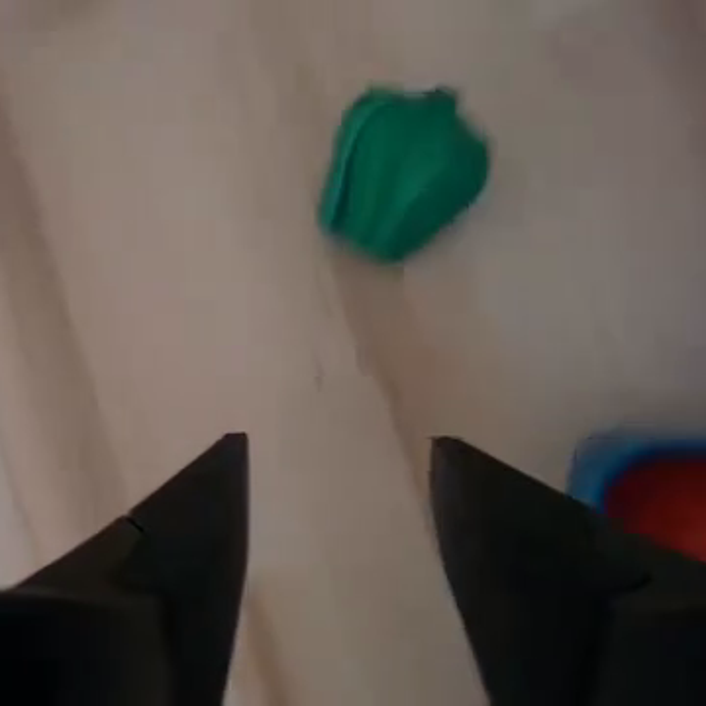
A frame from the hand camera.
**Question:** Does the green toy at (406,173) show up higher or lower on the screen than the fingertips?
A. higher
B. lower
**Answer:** A. higher

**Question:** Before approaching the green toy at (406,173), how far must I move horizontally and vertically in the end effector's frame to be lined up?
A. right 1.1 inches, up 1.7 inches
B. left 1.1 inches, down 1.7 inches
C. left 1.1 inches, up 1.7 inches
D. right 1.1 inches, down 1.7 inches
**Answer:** A. right 1.1 inches, up 1.7 inches

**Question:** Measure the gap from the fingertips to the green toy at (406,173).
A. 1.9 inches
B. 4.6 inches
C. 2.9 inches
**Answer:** B. 4.6 inches

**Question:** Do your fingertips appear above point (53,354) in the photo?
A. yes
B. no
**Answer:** B. no

